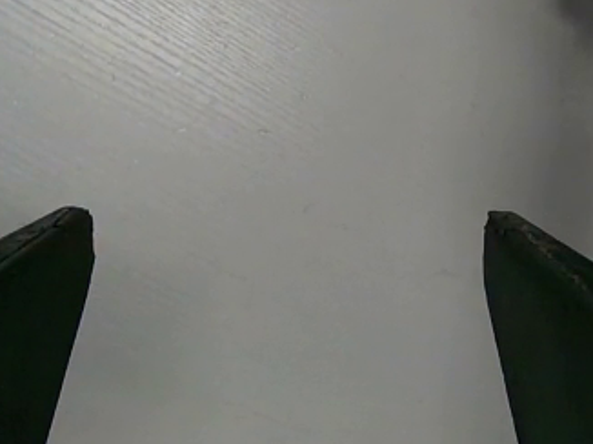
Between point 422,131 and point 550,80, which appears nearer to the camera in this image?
point 422,131

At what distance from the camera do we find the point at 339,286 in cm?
40.3

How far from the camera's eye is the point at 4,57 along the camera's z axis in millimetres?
309

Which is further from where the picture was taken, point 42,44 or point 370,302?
point 370,302

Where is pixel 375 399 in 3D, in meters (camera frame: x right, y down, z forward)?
(0.046, 0.102, 0.427)

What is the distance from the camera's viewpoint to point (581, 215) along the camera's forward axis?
1.547 ft

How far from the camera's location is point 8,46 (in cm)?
30.9

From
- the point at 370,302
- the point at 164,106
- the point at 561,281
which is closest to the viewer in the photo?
the point at 561,281

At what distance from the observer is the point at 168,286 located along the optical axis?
361 millimetres

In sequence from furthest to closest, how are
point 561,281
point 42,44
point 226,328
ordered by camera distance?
point 226,328, point 42,44, point 561,281

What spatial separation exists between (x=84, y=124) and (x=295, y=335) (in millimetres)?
159

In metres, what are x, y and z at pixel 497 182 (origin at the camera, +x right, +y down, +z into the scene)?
(0.124, -0.024, 0.437)

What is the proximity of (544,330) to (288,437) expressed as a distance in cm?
31.6

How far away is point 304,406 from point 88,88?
20.8 cm

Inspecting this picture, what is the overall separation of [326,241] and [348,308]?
0.138 feet

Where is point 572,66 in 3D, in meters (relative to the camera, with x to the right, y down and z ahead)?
(0.177, -0.100, 0.446)

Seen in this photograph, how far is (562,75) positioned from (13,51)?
1.063ft

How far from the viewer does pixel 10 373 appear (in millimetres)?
115

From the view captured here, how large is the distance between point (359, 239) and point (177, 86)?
0.133 m

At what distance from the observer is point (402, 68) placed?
1.292 ft

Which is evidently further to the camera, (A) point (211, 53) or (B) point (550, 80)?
(B) point (550, 80)

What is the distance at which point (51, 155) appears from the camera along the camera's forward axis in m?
0.326

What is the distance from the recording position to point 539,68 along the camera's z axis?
0.435 m
